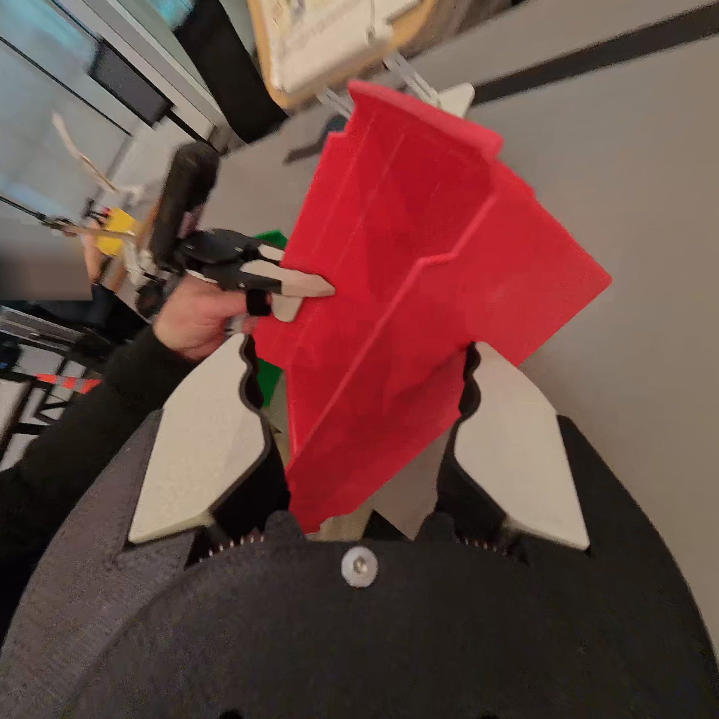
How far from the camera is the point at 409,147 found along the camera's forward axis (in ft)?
0.730

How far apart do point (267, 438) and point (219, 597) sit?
3.5cm

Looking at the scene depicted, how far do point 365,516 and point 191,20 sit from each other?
1.824 meters

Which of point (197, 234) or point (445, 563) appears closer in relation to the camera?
point (445, 563)

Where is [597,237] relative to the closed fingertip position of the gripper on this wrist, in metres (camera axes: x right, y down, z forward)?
(0.231, -0.108, 0.149)

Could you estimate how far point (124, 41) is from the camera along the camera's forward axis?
378.3 centimetres

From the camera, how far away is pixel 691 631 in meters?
0.047

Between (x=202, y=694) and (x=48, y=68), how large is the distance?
6068 millimetres

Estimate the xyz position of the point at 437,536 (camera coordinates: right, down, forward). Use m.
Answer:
(0.015, 0.033, 0.057)

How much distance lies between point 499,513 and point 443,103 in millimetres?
639

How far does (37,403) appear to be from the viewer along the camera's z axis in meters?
3.306

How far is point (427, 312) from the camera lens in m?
0.108

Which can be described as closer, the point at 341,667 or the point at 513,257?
the point at 341,667

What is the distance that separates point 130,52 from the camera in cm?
385.7

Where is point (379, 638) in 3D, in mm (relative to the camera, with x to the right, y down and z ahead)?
(3, 39, 42)

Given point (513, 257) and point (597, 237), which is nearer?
point (513, 257)

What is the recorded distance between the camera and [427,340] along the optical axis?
0.117m

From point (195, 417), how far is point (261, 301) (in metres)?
0.243

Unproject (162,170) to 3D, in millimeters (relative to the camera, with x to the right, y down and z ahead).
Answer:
(-2855, -2731, 4369)

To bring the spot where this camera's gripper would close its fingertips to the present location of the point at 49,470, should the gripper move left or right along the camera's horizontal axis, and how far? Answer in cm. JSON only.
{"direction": "left", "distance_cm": 37.6}

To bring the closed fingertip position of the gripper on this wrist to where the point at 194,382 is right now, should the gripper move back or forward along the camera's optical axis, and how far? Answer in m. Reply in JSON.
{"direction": "back", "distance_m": 0.049}

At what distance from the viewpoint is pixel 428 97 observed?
45.5cm

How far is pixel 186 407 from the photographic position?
8.5cm

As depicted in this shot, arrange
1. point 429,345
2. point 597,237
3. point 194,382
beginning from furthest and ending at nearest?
1. point 597,237
2. point 429,345
3. point 194,382

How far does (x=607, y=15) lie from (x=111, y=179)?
18.434 feet

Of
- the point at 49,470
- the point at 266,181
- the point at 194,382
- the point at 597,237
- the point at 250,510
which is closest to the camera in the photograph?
the point at 250,510

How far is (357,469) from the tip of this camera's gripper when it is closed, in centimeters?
8.0
